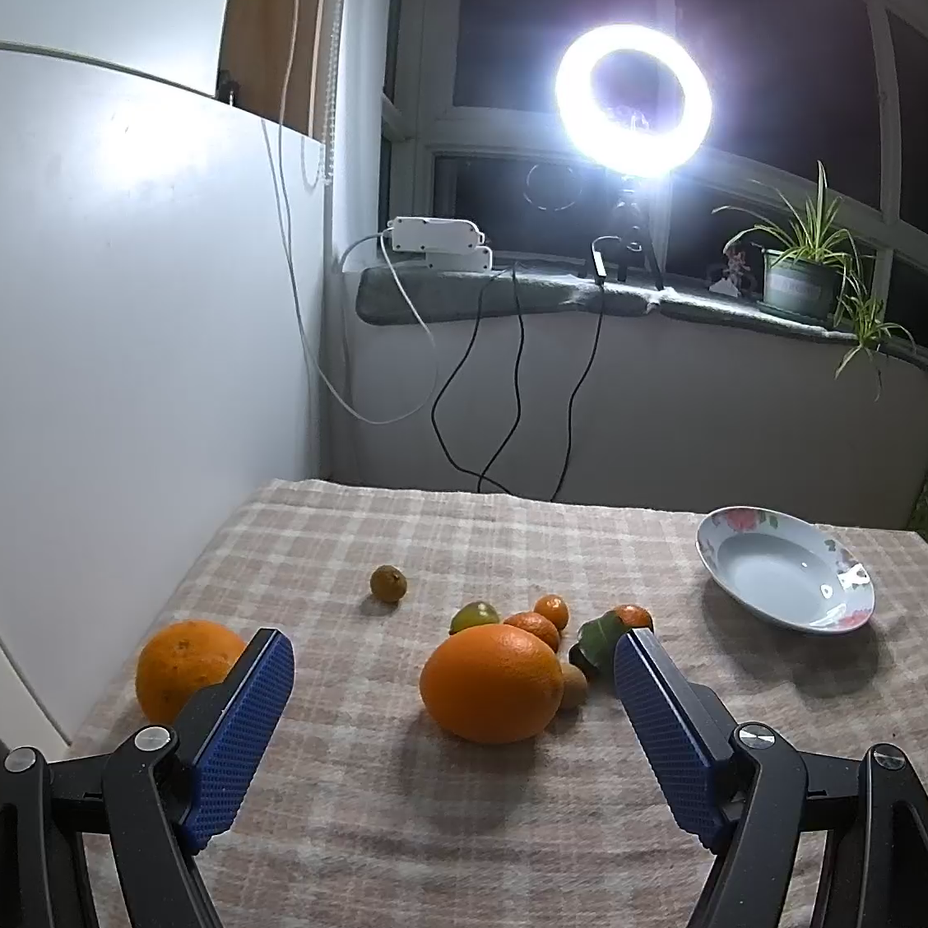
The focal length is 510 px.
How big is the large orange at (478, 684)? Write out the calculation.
Physical span ≈ 7.3 cm
Endpoints: (419, 684), (563, 684)
Span in the image = 563 - 419 = 144 px
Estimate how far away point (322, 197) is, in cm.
59.9
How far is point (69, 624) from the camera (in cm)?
24.1
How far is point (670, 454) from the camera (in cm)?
75.5
